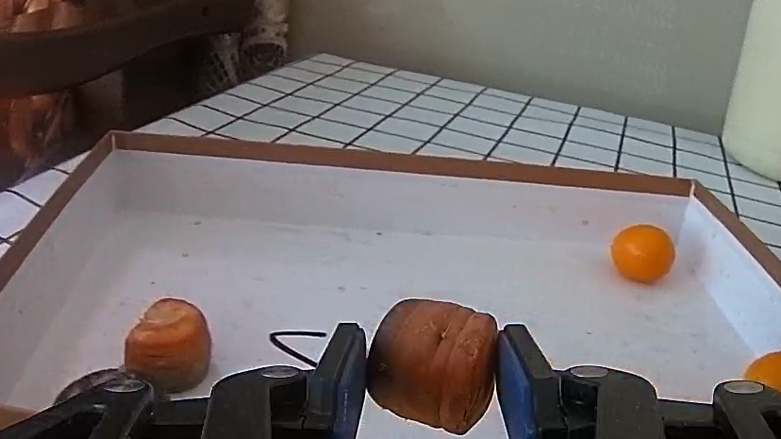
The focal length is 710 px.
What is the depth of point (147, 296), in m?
0.298
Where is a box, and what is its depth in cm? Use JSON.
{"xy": [273, 237], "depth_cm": 36.2}
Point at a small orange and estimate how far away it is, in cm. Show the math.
Pixel: (639, 250)
Edges: (642, 224), (642, 282)
Size in pixels = 282 - 224 = 58 px
True size ≈ 3.1 cm
Depth = focal length × true size / size in pixels = 710 × 3.1 / 58 = 37.9 cm
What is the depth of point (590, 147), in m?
0.570
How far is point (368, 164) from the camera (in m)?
0.371
